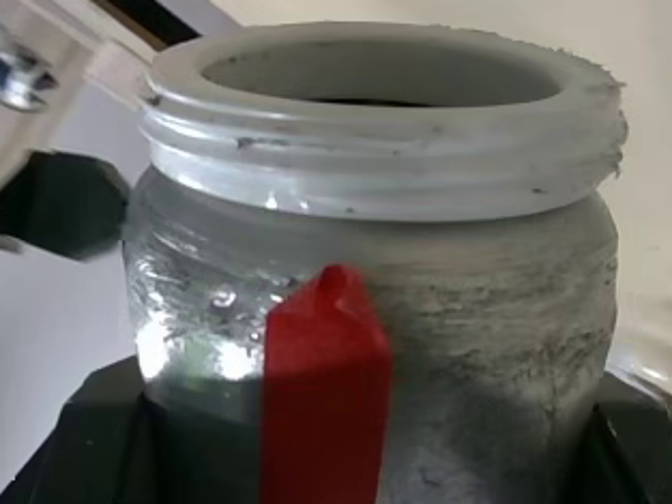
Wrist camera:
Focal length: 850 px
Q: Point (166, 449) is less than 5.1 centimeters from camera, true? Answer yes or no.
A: no
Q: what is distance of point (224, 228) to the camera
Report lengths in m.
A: It's about 0.067 meters away.
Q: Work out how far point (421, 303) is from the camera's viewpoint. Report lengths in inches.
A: 2.5 inches, roughly.
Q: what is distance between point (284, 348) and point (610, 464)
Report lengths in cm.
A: It comes to 3.1 centimeters.
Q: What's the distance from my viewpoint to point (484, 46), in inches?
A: 3.4 inches or so.
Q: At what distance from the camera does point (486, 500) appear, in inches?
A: I'd say 2.7 inches.
